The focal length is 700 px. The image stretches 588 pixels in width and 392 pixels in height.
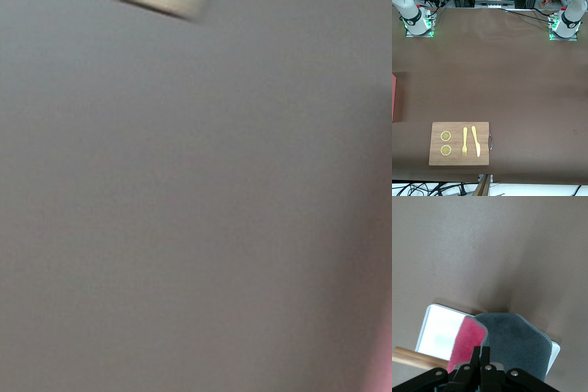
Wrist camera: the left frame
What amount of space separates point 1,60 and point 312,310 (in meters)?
0.360

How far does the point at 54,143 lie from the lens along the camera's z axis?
2.074 feet

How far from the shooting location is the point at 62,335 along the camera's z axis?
2.099ft

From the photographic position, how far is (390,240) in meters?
0.619

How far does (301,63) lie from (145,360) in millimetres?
296

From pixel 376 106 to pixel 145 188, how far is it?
0.206 metres

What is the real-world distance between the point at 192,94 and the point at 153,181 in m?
0.083

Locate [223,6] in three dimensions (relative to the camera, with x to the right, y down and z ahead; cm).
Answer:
(2.1, -15.9, 61.8)

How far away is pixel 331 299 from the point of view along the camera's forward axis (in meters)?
0.624

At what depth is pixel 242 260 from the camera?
24.69 inches

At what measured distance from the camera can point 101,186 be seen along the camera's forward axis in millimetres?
632

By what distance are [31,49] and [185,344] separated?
0.303 m

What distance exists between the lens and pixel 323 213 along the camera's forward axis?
24.45 inches

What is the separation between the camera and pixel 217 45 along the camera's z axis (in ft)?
2.034

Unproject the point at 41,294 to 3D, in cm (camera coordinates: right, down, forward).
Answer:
(-14.5, 9.3, 63.9)

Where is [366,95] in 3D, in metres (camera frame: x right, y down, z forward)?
(0.140, -0.082, 0.615)

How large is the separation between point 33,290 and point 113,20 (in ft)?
0.838

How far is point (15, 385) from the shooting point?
64.5 cm
